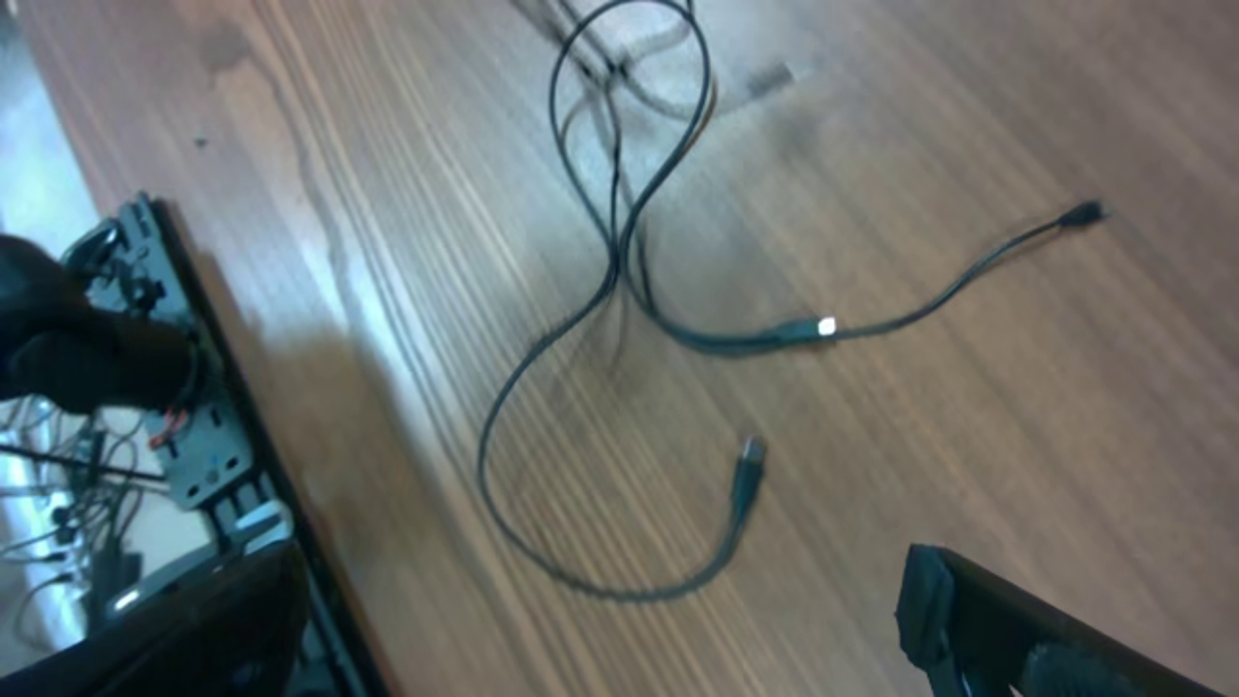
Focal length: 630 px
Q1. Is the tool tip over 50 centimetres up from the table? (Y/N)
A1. N

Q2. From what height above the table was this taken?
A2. 38.2 centimetres

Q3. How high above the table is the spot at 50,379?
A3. 12.7 centimetres

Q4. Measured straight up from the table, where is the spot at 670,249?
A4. 0.0 centimetres

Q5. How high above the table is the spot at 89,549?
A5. 1.5 centimetres

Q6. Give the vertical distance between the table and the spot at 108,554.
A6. 1.6 centimetres

